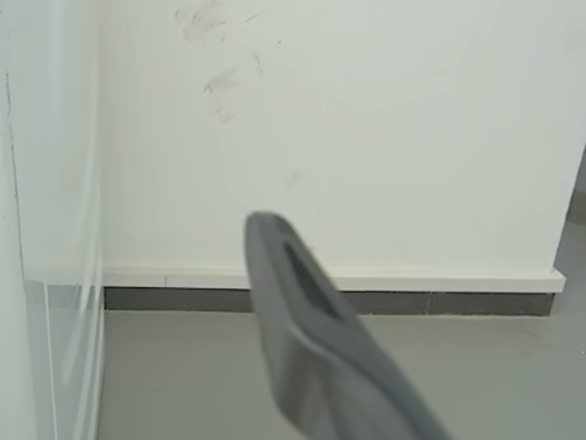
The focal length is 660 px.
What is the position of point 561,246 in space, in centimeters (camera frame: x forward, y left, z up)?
(134.6, -46.7, -4.5)

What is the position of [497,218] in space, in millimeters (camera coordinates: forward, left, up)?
(1074, -289, 4)

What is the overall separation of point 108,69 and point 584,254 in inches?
36.01

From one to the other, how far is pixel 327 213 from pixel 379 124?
14.8 cm

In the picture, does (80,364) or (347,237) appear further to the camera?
(347,237)

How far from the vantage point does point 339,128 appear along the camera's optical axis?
972 mm

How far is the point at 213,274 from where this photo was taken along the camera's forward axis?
1.04 m

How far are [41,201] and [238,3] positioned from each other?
58.7 centimetres

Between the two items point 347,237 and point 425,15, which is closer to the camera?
point 425,15

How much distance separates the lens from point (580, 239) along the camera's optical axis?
1383mm

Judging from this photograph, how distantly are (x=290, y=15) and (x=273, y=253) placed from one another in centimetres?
83.5

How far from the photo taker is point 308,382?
0.294ft

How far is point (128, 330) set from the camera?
1.00m

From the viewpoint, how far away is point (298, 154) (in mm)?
976

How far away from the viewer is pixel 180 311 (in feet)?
3.46

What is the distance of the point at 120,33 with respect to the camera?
33.73 inches

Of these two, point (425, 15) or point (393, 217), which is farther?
point (393, 217)

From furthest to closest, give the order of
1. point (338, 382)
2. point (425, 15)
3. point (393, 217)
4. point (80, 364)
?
point (393, 217)
point (425, 15)
point (80, 364)
point (338, 382)

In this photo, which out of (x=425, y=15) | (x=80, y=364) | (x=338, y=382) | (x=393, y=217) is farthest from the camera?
(x=393, y=217)

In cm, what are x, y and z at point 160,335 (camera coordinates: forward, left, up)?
(99.7, 20.0, -17.8)

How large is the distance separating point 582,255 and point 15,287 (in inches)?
47.03

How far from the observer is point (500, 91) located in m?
0.99

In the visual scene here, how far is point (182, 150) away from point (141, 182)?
0.257 ft
